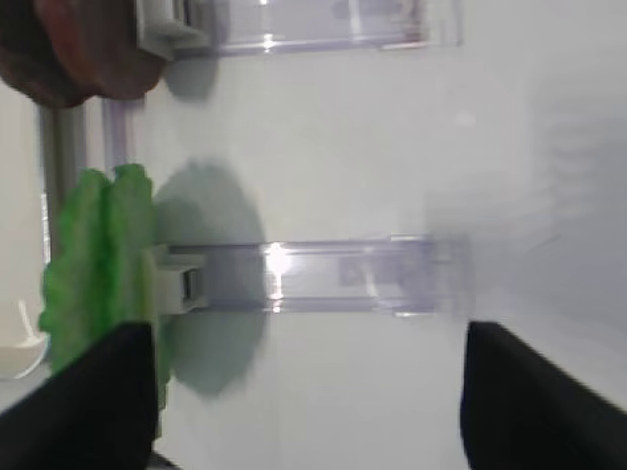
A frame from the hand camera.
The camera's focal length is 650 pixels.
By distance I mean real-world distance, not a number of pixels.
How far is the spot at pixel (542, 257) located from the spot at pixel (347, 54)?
about 5.1 inches

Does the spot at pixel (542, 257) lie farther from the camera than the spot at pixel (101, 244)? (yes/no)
yes

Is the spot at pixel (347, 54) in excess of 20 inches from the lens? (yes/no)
no

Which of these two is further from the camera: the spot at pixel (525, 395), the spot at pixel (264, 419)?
the spot at pixel (264, 419)

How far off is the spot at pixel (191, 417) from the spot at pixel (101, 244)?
about 5.1 inches

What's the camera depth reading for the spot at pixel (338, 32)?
about 12.0 inches

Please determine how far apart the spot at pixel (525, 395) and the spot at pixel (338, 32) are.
about 9.6 inches

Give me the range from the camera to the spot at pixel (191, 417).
about 13.2 inches

